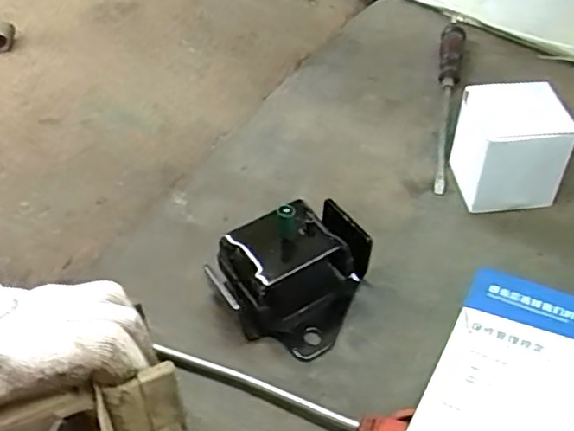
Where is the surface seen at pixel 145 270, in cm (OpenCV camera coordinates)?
(-11.0, 4.3, 46.9)

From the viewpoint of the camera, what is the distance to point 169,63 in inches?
28.76

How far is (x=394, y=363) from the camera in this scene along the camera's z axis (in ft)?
1.31

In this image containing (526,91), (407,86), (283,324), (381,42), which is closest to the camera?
(283,324)

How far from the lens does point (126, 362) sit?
0.29 m

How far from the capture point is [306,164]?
533 millimetres

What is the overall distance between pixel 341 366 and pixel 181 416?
0.13 metres

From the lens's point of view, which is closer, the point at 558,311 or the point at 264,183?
the point at 558,311

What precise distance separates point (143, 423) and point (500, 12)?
0.59 meters

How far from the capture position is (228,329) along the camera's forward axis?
1.386 ft

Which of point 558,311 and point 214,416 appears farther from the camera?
point 558,311

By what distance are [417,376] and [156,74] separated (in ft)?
1.58

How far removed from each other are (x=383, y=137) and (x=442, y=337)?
0.22 metres

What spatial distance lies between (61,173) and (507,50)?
490 millimetres

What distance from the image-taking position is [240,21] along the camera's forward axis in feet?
2.62

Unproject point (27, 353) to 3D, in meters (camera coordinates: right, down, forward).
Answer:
(-0.117, 0.062, 0.272)

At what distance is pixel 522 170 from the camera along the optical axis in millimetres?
457

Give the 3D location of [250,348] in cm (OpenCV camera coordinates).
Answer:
(-2.5, 9.0, 40.9)

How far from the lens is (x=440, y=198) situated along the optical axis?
50.4cm

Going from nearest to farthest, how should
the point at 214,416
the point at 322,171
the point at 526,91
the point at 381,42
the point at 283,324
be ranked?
the point at 214,416 → the point at 283,324 → the point at 526,91 → the point at 322,171 → the point at 381,42

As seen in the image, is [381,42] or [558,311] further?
[381,42]

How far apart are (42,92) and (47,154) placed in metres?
0.11

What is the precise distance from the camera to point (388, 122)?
580 millimetres
